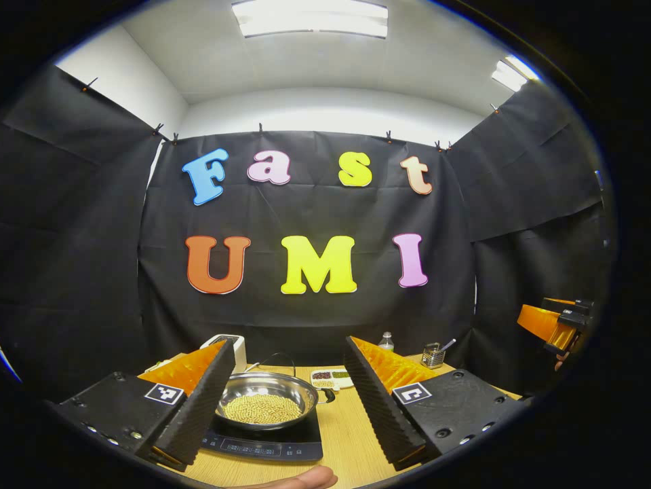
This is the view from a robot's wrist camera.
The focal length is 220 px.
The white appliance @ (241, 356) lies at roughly 0.616m from the camera.
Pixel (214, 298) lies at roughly 0.827m from the camera.
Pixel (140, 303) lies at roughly 0.686m from the camera.
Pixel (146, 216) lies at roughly 0.818m from the camera.
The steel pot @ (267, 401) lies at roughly 0.388m from the camera.
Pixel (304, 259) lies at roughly 0.945m from the camera.
